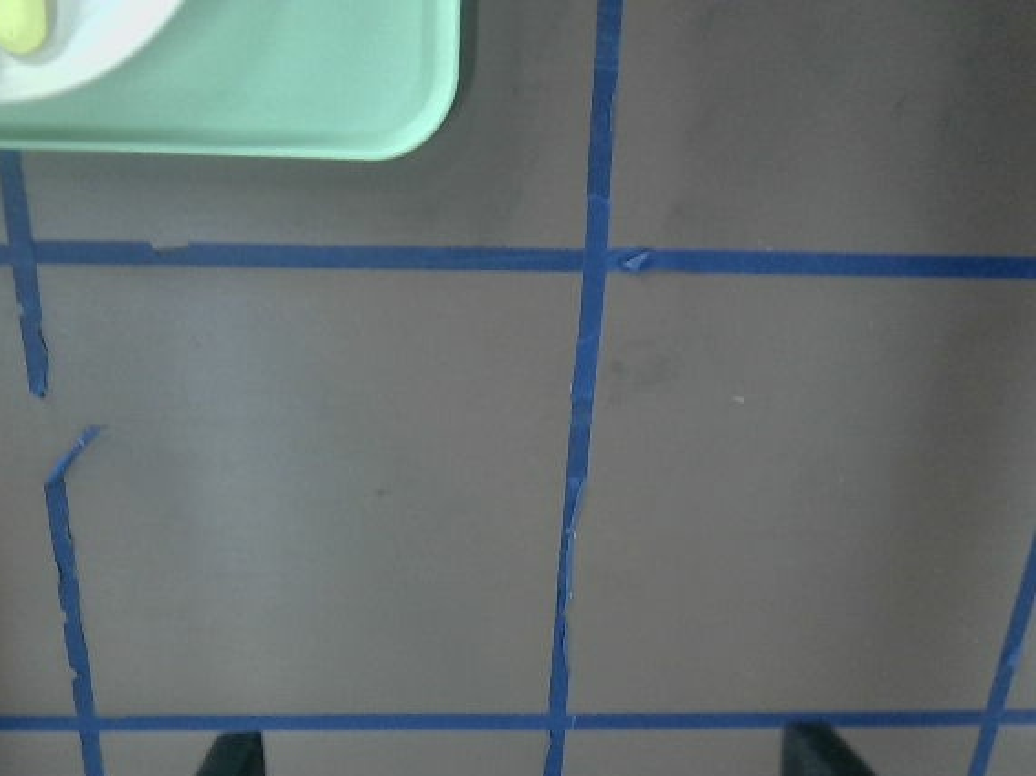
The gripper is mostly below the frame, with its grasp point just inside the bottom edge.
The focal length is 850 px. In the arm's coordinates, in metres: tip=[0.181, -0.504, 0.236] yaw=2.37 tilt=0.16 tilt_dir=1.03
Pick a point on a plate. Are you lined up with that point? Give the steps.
Plate: at (95, 35)
Spot straight below the gripper: (464, 432)
Offset right in the image ≈ -0.138 m
Offset up in the image ≈ 0.167 m
Image right, in the arm's axes = (cos(yaw), sin(yaw)) = (cos(2.37), sin(2.37)) = (-0.717, 0.697)
Image up, in the arm's axes = (-sin(yaw), cos(yaw)) = (-0.697, -0.717)
Move = offset right * image right + offset up * image up = -0.138 * (-0.717, 0.697) + 0.167 * (-0.697, -0.717) = (-0.017, -0.216) m
New position = tip + move = (0.181, -0.504) + (-0.017, -0.216) = (0.164, -0.720) m
Length of the move = sqrt((-0.017)^2 + (-0.216)^2) = 0.217 m
Lined up (within 0.02 m)? 0.217 >= 0.02, so no
